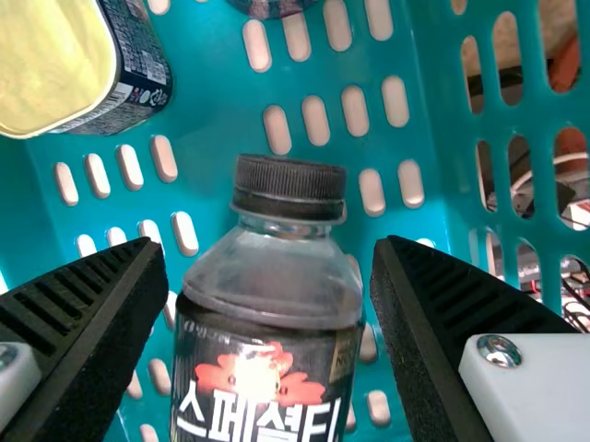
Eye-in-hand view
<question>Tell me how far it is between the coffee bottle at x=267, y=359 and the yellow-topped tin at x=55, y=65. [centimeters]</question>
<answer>Roughly 11.6 centimeters.</answer>
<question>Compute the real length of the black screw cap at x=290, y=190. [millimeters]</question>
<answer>About 38 millimeters, I think.</answer>
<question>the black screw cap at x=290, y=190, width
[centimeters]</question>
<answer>About 1.9 centimeters, judging by the image.</answer>
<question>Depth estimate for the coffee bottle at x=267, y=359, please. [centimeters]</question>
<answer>Around 10.6 centimeters.</answer>
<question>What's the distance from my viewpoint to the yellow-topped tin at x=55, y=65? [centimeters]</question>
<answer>11.7 centimeters.</answer>
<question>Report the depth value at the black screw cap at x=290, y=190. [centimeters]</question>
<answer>Approximately 11.4 centimeters.</answer>
